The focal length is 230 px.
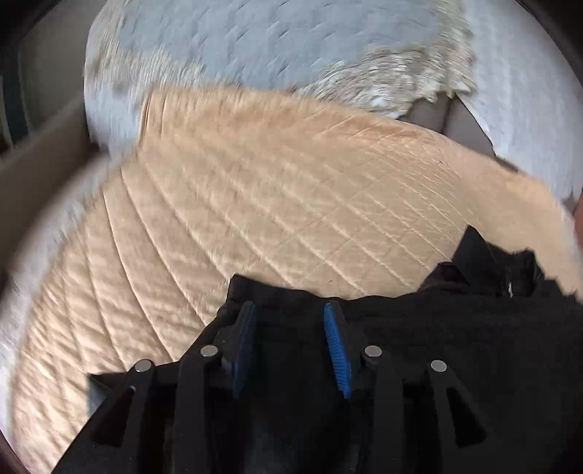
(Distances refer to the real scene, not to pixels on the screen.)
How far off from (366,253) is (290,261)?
5.9cm

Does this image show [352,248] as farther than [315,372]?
Yes

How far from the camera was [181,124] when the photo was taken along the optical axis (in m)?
0.251

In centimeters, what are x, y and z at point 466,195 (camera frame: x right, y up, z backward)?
(25.9, 6.5, -25.5)

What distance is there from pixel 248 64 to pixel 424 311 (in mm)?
354

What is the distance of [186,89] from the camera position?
24.1cm

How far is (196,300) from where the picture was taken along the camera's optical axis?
0.412 feet

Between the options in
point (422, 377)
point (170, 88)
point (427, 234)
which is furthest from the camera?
point (170, 88)

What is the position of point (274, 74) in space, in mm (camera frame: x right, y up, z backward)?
(-22, 230, -258)

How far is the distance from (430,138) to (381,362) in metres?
0.368

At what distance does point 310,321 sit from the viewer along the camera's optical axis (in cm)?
12.2

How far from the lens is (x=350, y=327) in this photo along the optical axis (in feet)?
0.301

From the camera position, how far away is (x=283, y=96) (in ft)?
0.868

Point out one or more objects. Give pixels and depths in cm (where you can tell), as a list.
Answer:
- tan quilted cover (273, 203): 19.2 cm
- pale blue checked blanket (273, 39)
- black garment (456, 328): 11.3 cm

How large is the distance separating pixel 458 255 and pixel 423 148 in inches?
9.16

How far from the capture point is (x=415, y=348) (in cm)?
10.8

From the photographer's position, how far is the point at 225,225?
0.559ft

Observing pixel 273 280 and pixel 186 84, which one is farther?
pixel 186 84
